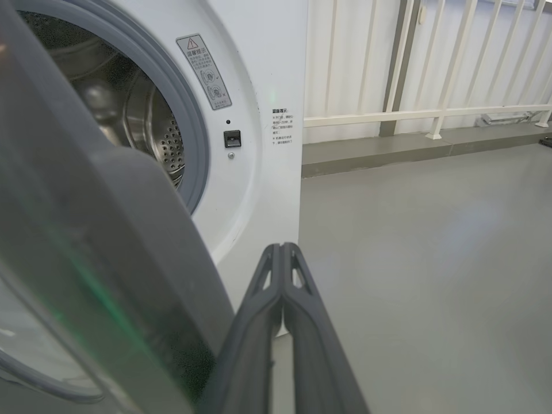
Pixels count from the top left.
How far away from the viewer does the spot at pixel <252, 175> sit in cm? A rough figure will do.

39 centimetres

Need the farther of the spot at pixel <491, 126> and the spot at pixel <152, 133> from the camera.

the spot at pixel <491, 126>

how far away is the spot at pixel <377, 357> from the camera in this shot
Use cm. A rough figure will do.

58 centimetres

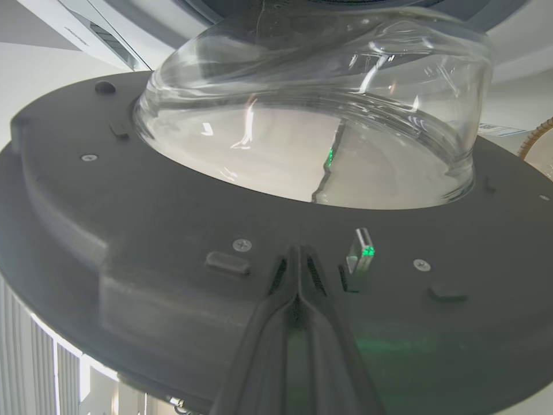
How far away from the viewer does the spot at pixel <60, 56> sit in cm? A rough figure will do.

115 centimetres

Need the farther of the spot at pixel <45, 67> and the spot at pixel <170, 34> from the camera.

the spot at pixel <45, 67>

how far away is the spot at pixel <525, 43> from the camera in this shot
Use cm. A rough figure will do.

28 centimetres

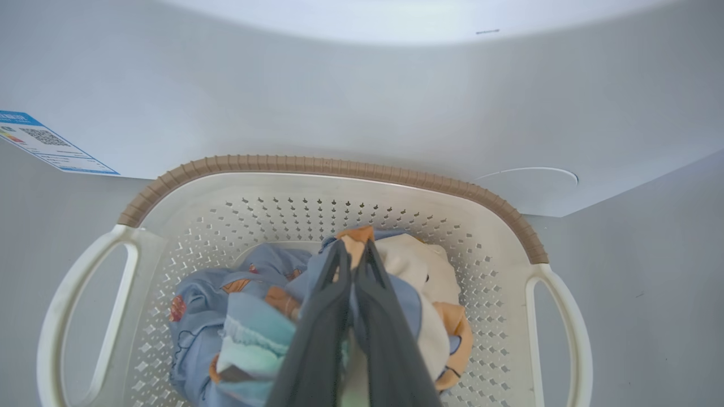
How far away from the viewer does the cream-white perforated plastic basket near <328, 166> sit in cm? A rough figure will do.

20 centimetres

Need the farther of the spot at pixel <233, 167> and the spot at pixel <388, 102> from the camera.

the spot at pixel <233, 167>

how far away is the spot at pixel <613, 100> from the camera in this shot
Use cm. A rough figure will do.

15 centimetres

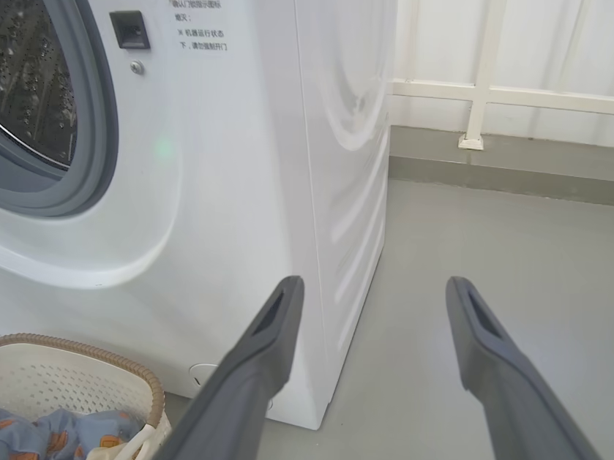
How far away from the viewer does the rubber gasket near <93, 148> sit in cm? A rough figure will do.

30 centimetres

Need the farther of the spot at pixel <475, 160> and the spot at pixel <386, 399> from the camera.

the spot at pixel <475, 160>

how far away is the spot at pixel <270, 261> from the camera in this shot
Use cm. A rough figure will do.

28 centimetres

